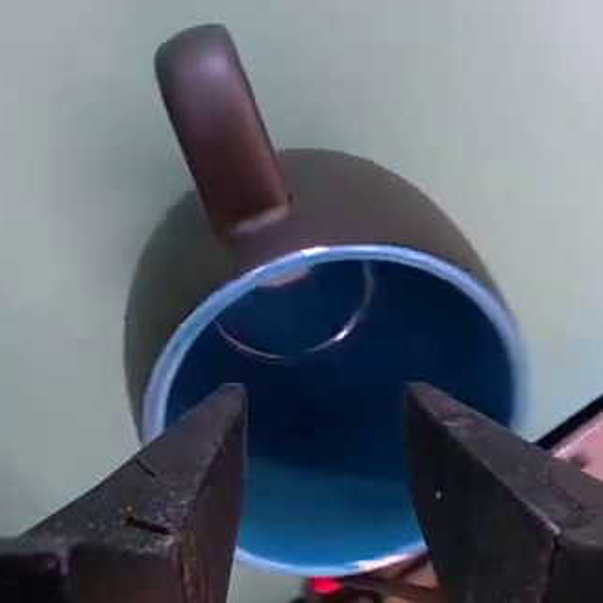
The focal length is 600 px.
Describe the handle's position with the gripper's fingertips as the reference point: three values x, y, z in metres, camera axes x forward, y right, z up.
(0.009, -0.026, 0.064)

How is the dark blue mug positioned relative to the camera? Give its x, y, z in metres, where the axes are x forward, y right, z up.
(0.232, 0.013, 0.008)

